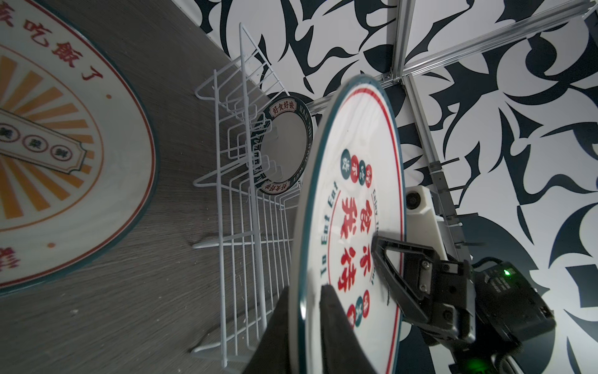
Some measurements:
Which one is closer to the lens, the point at (155, 210) or the point at (460, 149), in this image?
(1) the point at (155, 210)
(2) the point at (460, 149)
Answer:
(1)
Which one is closer to the lens, the point at (354, 270) or the point at (320, 153), in this image?
(1) the point at (320, 153)
(2) the point at (354, 270)
Answer:
(1)
Which one is closer to the lens, the point at (97, 327) or the point at (462, 15), in this image?
(1) the point at (97, 327)
(2) the point at (462, 15)
Answer:
(1)
how far between the point at (97, 327) and the point at (209, 265)
(1) 12.9 cm
(2) 6.6 cm
(3) 3.3 cm
(4) 25.5 cm
Answer:
(1)
